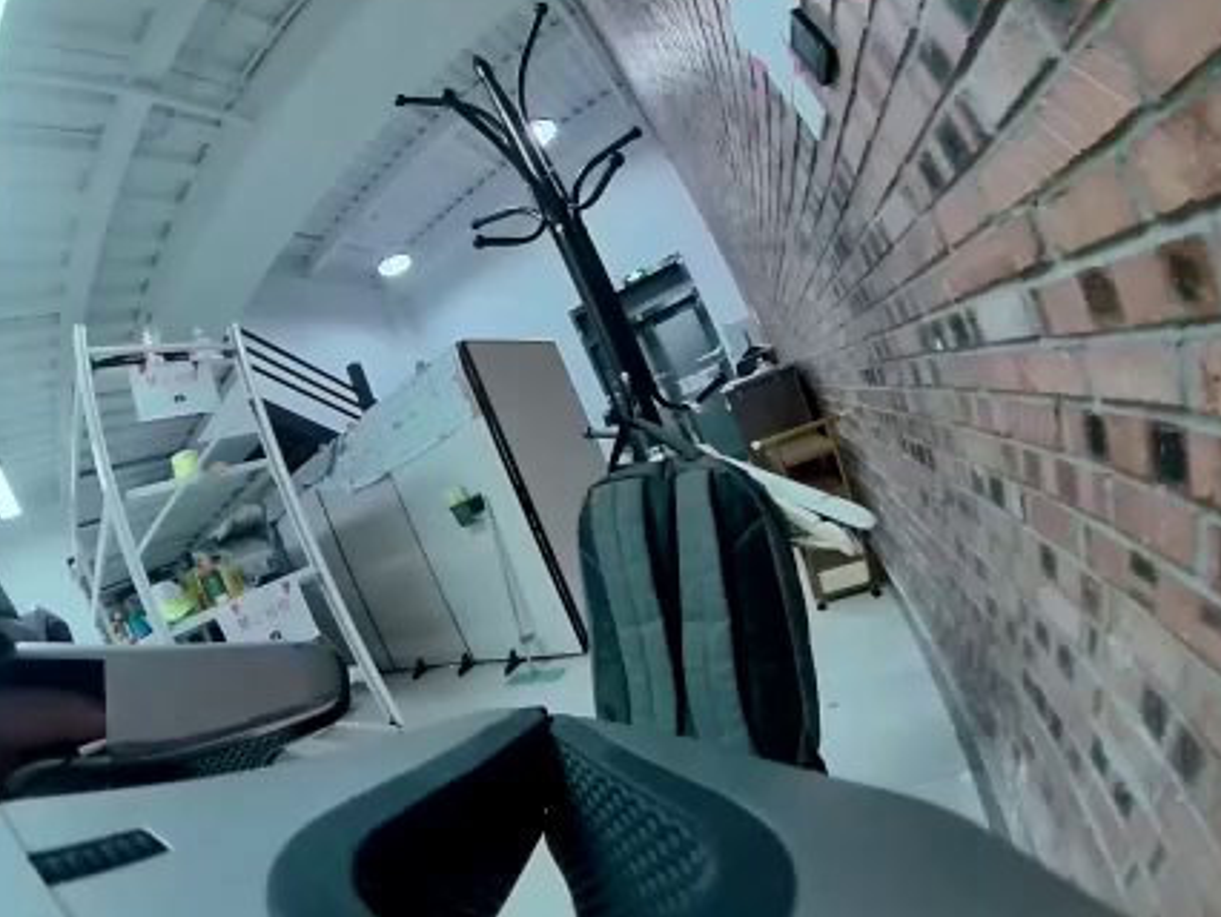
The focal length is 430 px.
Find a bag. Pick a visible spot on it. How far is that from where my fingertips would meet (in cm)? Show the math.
Where the fingertips would meet: pixel (537, 707), depth ≈ 10.7 cm
Bag: pixel (700, 646), depth ≈ 44.6 cm
Forward = object depth − fingertip depth = 44.6 − 10.7 = 33.9 cm
Right of the fingertips ≈ 15.6 cm
Down from the fingertips ≈ 10.1 cm
Straight-line distance = √(forward² + right² + down²) = √(33.9² + 15.6² + 10.1²) = 38.7 cm
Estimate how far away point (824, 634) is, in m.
1.467
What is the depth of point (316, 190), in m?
1.331
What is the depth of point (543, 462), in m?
2.192
